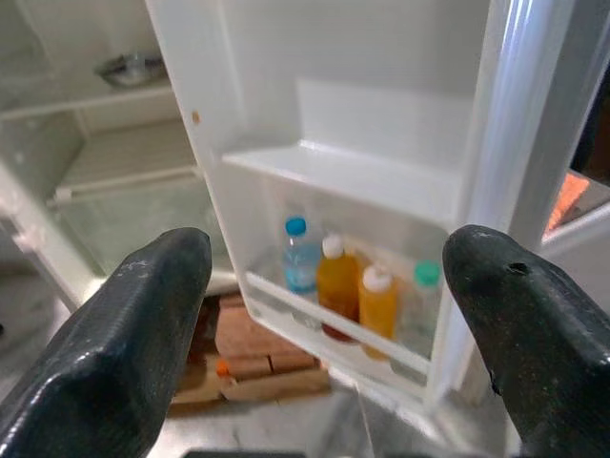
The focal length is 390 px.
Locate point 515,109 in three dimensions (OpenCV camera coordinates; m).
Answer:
(0.152, -0.087, 0.280)

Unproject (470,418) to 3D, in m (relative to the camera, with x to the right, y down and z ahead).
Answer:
(0.340, 0.391, 0.797)

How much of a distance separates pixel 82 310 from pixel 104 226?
2.741 feet

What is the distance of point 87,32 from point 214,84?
560mm

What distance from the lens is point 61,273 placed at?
76.9 centimetres

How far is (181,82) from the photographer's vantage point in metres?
0.438

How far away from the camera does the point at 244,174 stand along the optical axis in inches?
21.47

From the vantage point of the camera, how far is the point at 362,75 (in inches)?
15.19

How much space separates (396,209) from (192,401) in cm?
72.8

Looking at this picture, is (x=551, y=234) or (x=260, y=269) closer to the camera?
(x=551, y=234)

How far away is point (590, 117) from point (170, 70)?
40.6 cm

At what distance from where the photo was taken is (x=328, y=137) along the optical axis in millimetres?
456

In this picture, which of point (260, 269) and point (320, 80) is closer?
point (320, 80)

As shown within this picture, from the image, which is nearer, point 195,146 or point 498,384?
point 498,384

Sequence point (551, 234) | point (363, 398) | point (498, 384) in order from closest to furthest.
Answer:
point (498, 384)
point (551, 234)
point (363, 398)

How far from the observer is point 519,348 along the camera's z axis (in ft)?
0.234

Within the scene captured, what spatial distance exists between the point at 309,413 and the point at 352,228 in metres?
0.527

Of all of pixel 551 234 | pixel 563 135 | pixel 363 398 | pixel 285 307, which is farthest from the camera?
pixel 363 398

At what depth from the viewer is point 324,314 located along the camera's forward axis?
1.848ft

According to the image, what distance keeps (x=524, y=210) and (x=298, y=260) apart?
12.35 inches

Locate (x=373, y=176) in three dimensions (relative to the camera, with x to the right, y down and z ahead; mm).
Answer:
(71, -56, 411)

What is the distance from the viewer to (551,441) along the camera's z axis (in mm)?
66

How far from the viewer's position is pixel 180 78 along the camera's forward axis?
43.6 centimetres
